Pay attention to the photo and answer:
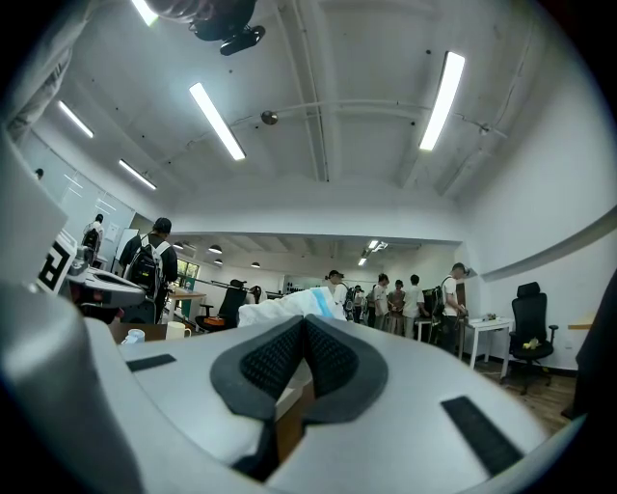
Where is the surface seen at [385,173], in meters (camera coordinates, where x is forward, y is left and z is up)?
(2.572, -1.588, 1.452)

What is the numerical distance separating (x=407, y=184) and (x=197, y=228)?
5.02 metres

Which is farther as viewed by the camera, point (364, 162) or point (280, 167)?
point (280, 167)

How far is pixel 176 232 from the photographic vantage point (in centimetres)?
347.6

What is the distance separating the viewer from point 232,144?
1643mm

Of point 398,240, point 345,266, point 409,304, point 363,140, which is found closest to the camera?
point 363,140

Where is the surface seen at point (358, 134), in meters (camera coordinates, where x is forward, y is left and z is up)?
(1.954, -0.829, 1.784)

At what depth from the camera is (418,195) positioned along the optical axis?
244.0 centimetres

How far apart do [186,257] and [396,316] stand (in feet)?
26.10

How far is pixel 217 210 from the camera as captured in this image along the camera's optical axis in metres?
3.33

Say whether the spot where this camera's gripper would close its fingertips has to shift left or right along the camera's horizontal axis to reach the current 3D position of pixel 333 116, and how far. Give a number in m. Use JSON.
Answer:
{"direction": "right", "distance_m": 0.382}

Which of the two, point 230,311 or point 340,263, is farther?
point 340,263

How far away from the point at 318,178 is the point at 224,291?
2.92 metres

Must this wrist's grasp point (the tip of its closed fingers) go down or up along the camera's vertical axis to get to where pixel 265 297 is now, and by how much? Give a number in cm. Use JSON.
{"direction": "down", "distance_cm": 72.1}

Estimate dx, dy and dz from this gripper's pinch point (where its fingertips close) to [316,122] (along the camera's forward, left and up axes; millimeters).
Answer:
(1716, -155, 1917)

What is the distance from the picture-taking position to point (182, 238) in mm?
5532

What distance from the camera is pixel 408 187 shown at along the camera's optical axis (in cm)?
250.8

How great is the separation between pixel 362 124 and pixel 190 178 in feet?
15.21

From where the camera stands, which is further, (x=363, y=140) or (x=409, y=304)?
(x=409, y=304)

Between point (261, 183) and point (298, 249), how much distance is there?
286.3 centimetres

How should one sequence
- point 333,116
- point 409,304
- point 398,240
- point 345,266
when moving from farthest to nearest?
point 345,266, point 409,304, point 398,240, point 333,116

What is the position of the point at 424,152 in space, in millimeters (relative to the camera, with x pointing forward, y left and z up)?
(1692, -1858, 1449)

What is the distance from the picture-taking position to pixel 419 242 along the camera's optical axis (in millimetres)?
2309

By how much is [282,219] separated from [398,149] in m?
2.50

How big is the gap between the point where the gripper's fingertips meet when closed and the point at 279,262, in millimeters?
5565

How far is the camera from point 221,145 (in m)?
2.44

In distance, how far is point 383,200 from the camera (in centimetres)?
255.7
